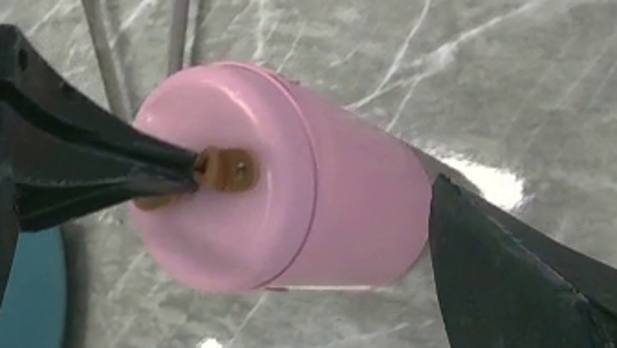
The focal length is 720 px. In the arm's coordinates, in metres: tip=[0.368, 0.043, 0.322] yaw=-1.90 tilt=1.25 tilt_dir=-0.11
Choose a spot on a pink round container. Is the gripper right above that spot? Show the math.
Pink round container: pixel (334, 215)
Going straight down, the gripper lands at: (542, 282)
Error right in the image ≈ -0.061 m
Error up in the image ≈ 0.025 m
Image right, in the arm's axes = (cos(yaw), sin(yaw)) = (cos(-1.90), sin(-1.90)) = (-0.323, -0.946)
Image up, in the arm's axes = (-sin(yaw), cos(yaw)) = (0.946, -0.323)
Move = error right * image right + error up * image up = -0.061 * (-0.323, -0.946) + 0.025 * (0.946, -0.323) = (0.043, 0.050) m
New position = tip + move = (0.368, 0.043) + (0.043, 0.050) = (0.411, 0.093) m
Length of the move = sqrt(0.043^2 + 0.050^2) = 0.066 m
Lined up (within 0.02 m)? 0.066 >= 0.02, so no
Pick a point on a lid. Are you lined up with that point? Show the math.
Lid: pixel (224, 242)
Going straight down, the gripper lands at: (542, 282)
Error right in the image ≈ -0.098 m
Error up in the image ≈ 0.011 m
Image right, in the arm's axes = (cos(yaw), sin(yaw)) = (cos(-1.90), sin(-1.90)) = (-0.323, -0.946)
Image up, in the arm's axes = (-sin(yaw), cos(yaw)) = (0.946, -0.323)
Move = error right * image right + error up * image up = -0.098 * (-0.323, -0.946) + 0.011 * (0.946, -0.323) = (0.042, 0.089) m
New position = tip + move = (0.368, 0.043) + (0.042, 0.089) = (0.410, 0.132) m
Length of the move = sqrt(0.042^2 + 0.089^2) = 0.098 m
Lined up (within 0.02 m)? 0.098 >= 0.02, so no
